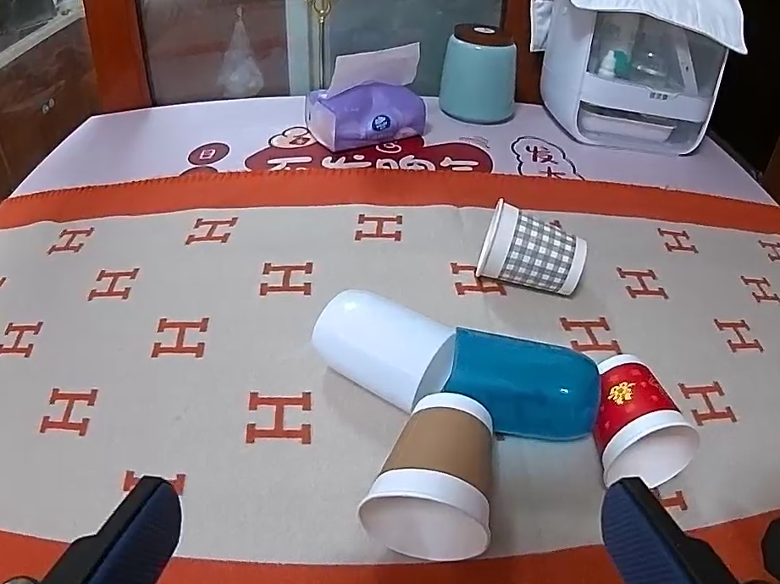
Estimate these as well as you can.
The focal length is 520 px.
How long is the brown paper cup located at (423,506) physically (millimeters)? 98 millimeters
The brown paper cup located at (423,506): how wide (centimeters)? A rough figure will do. 6 centimeters
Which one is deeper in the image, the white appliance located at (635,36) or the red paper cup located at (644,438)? the white appliance
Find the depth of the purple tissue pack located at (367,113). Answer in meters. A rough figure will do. 0.62 meters
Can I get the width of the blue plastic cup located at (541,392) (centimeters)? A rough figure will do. 6 centimeters
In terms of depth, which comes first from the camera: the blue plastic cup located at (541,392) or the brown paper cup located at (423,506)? the brown paper cup
